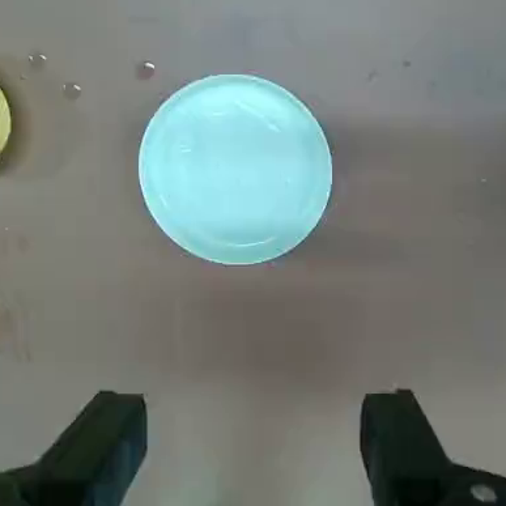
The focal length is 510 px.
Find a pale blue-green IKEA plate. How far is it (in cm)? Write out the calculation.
Position in the image: (234, 152)
Opposite edges: (139, 169), (331, 169)
Size in the image = 331 - 139 = 192 px
Physical size ≈ 18.4 cm
Depth = focal length * physical size / size in the image = 510 * 18.4 / 192 = 48.9 cm
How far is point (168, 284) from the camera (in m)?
0.543
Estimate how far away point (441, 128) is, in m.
0.485
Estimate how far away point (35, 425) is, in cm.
60.9
